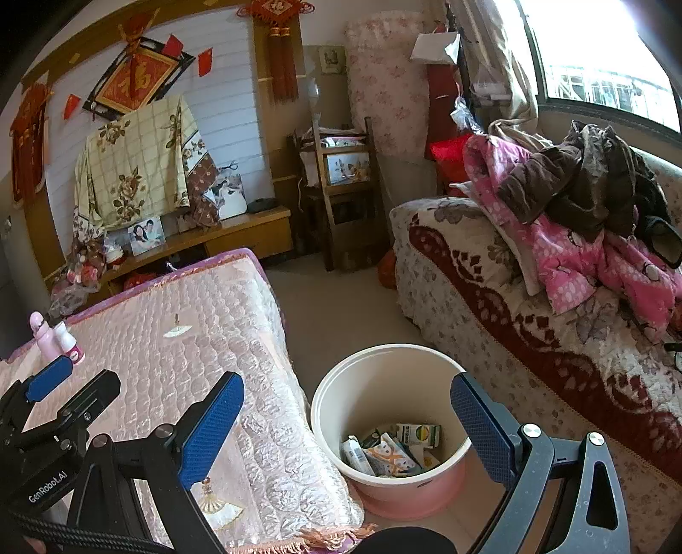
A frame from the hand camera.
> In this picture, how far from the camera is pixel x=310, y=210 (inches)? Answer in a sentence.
Relative to the camera, pixel x=310, y=210 sits at a depth of 64 in.
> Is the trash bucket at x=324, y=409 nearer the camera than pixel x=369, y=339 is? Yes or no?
Yes
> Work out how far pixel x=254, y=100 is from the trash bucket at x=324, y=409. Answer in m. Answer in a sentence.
The distance separating pixel x=254, y=100 and the trash bucket at x=324, y=409 is roughly 1.86 m.
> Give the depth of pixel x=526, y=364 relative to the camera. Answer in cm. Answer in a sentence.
Measured from the camera, pixel x=526, y=364 is 45 cm away.
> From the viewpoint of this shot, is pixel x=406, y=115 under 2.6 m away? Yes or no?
Yes
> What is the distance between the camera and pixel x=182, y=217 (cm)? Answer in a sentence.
Relative to the camera, pixel x=182, y=217 sits at a depth of 145 cm.
